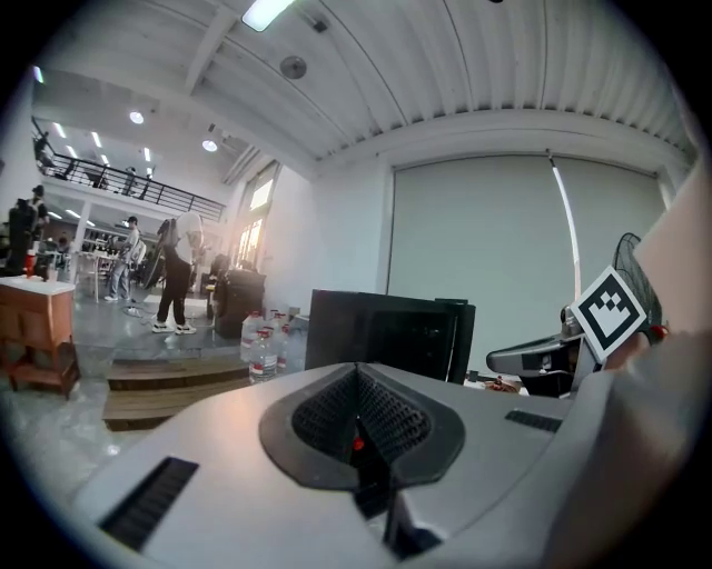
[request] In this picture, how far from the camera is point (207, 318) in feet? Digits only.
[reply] 7.7
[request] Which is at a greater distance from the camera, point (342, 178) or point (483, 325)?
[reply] point (342, 178)
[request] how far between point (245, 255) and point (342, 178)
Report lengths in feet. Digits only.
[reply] 11.9
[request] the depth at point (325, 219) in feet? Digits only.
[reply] 7.0
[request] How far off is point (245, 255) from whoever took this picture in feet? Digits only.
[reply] 13.8
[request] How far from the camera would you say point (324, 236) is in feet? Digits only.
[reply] 6.9
